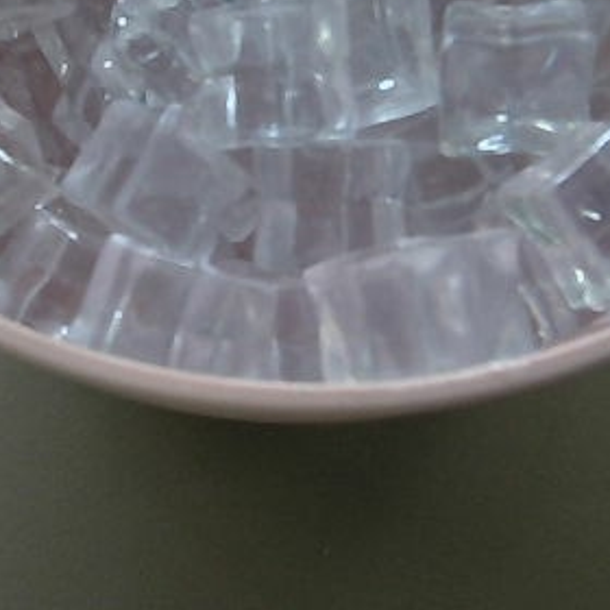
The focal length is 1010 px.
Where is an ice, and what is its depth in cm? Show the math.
Position in the image: (519, 62)
Edges: (441, 78), (591, 78)
Span in the image = 591 - 441 = 150 px
True span ~ 2.6 cm
Distance = focal length * true span / span in the image = 1010 * 2.6 / 150 = 17.5 cm
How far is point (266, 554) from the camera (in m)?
0.21
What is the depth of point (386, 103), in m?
0.18
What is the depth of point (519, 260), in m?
0.16
